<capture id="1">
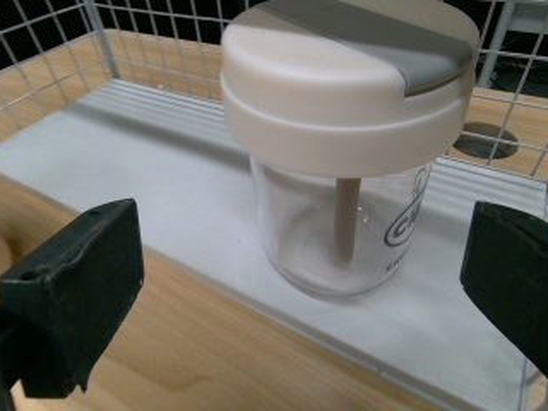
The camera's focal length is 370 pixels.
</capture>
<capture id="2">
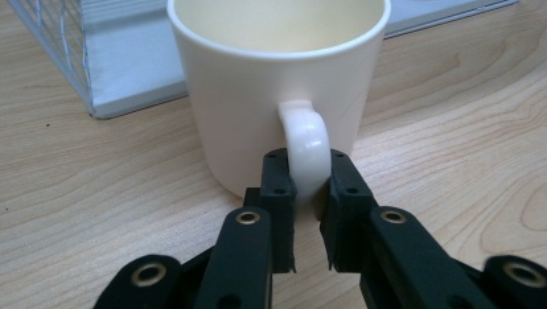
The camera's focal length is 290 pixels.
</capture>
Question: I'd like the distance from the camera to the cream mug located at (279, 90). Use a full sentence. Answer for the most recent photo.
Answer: The cream mug located at (279, 90) has a depth from the camera of 90 millimetres.

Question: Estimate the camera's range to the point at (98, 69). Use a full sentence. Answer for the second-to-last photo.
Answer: The depth of the point at (98, 69) is 442 millimetres.

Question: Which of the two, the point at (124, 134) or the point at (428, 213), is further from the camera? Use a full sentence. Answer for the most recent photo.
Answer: Ranking the point at (124, 134) and the point at (428, 213) by depth, the farther comes out as the point at (124, 134).

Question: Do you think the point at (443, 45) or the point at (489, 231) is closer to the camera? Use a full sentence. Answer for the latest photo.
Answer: Out of the point at (443, 45) and the point at (489, 231), closest to the camera is the point at (489, 231).

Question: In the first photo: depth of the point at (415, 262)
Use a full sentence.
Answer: The point at (415, 262) appears at a camera distance of 189 millimetres.

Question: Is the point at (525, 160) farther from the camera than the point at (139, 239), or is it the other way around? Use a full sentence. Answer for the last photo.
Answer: Between the point at (525, 160) and the point at (139, 239), the one lying at greater depth is the point at (525, 160).

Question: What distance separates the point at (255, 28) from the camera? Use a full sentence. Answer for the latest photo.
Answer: As far as I can tell, the point at (255, 28) is 178 millimetres from the camera.

